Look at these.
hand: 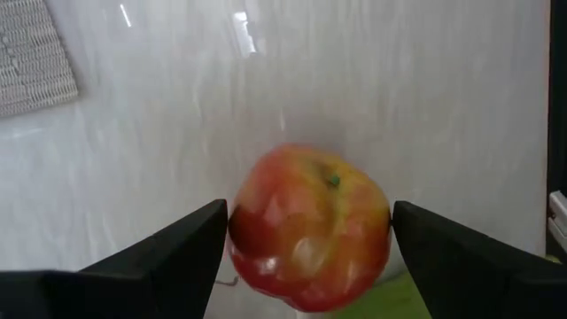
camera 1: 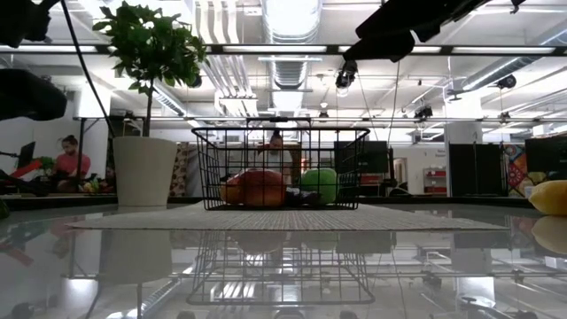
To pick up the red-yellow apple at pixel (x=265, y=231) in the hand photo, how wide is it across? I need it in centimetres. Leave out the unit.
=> 5.8
